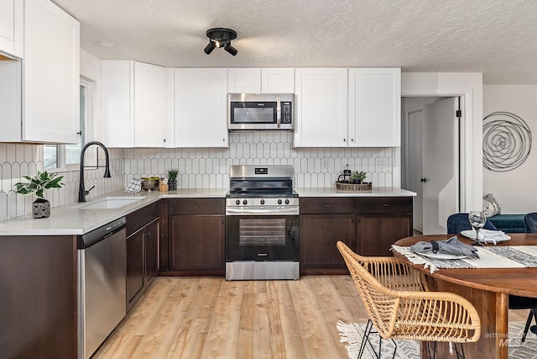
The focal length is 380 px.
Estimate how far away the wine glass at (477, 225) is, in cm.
207.9
